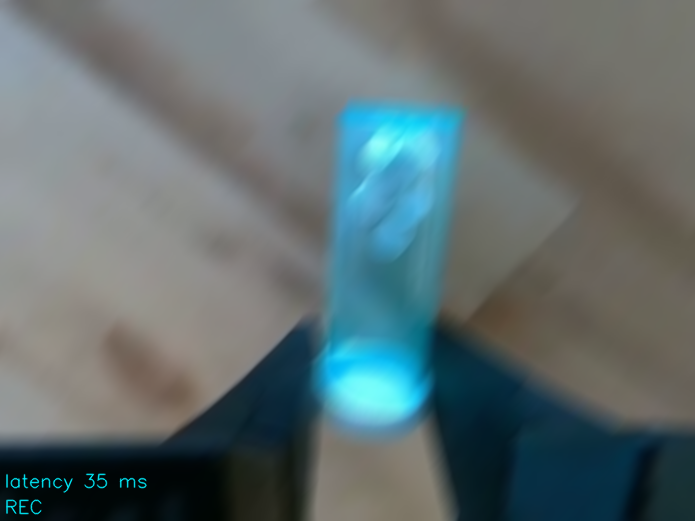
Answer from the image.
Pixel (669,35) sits 8.8 cm from the camera.
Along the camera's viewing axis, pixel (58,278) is 13.4 cm out.
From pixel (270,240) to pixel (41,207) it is 7.0 cm.
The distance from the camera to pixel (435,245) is 9.1 cm.
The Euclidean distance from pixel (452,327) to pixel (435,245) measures 2.2 cm.
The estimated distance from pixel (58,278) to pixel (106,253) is 2.0 cm.
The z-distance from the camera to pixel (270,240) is 11.6 cm.
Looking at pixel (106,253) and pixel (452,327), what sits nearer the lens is pixel (452,327).
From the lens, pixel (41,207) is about 12.9 cm away.
